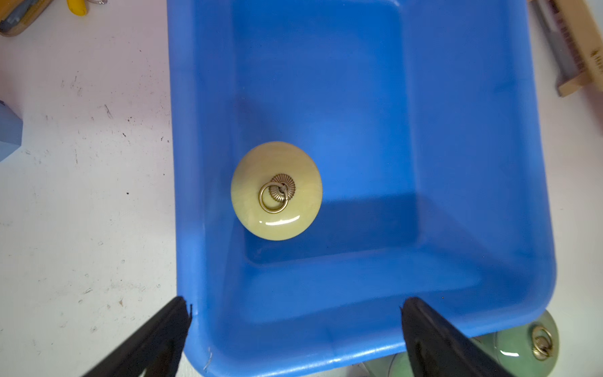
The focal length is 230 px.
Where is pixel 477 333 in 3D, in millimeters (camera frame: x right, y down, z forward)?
(144, 111, 192)

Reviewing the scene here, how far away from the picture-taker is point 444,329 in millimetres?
76

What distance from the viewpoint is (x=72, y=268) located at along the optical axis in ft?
0.768

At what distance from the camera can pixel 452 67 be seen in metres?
0.263

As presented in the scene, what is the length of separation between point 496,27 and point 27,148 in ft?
1.602

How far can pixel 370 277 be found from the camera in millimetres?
256

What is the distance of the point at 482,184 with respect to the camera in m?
0.242

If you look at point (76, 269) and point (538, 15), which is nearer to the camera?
point (76, 269)

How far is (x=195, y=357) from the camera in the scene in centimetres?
14.3

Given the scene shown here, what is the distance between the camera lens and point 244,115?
0.272 metres

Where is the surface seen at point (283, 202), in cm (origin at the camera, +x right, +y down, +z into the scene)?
(-1.5, 1.0, 18.5)

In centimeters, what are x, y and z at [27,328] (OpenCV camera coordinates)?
(-28.0, 13.4, 22.5)

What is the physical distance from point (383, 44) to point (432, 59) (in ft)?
0.220

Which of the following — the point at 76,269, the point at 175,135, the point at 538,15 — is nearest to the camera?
the point at 175,135

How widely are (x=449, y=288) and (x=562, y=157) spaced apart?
0.328m

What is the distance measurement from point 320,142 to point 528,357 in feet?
0.992

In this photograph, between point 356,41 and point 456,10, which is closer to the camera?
point 456,10

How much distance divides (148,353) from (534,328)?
0.344 m

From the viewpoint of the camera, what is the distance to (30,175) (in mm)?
228

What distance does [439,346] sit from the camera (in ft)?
0.245

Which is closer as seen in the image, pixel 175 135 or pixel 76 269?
pixel 175 135

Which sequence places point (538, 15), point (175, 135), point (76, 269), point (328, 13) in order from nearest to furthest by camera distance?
point (175, 135) → point (76, 269) → point (328, 13) → point (538, 15)

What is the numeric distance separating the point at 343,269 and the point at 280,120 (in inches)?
7.37
